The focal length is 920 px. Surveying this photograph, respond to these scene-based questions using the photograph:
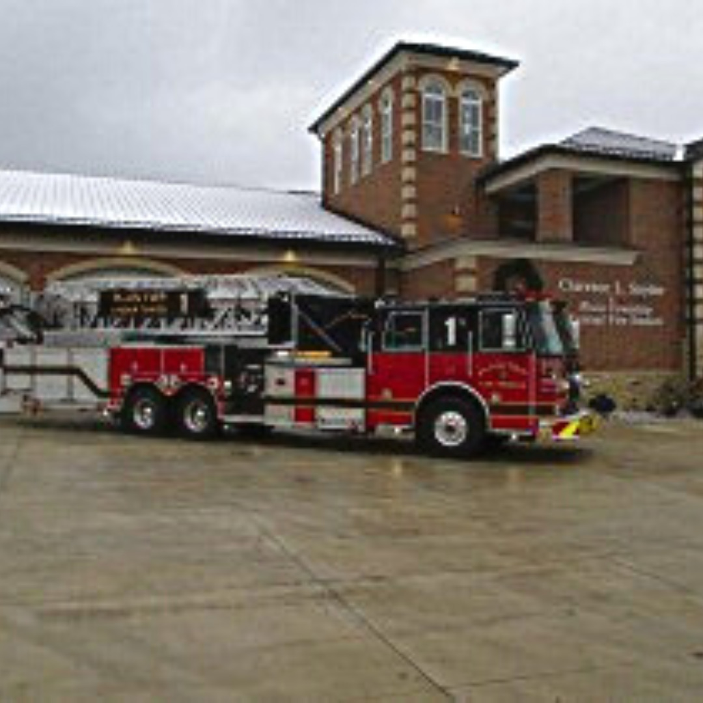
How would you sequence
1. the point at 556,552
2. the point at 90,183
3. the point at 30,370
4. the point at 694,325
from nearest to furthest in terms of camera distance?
the point at 556,552, the point at 30,370, the point at 694,325, the point at 90,183

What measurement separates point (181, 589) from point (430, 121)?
23.0 m

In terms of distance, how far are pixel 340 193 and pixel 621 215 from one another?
10.1 m

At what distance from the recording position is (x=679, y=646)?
5281mm

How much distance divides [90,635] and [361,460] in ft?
29.1

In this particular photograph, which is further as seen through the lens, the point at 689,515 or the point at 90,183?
the point at 90,183

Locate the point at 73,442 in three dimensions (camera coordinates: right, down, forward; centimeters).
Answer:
(-463, 152, 1535)

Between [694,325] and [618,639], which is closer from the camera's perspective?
[618,639]

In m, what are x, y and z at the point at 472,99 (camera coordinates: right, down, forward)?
(3.67, -7.63, 27.94)

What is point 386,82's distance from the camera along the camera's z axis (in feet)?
92.3

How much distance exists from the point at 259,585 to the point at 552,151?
781 inches

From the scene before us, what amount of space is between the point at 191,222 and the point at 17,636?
20.9 m

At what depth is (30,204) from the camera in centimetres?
2497

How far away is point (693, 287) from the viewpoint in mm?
24688

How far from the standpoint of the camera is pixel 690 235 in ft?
81.7

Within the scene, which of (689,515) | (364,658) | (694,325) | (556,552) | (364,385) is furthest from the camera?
(694,325)

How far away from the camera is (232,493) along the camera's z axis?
10438 mm

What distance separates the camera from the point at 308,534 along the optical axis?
27.0 ft

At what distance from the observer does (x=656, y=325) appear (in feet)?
79.9

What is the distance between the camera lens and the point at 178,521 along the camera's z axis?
8.70 meters

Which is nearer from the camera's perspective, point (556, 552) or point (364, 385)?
point (556, 552)

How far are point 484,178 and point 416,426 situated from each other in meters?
14.7

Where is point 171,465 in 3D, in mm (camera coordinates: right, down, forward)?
(-2480, 1574, 12727)
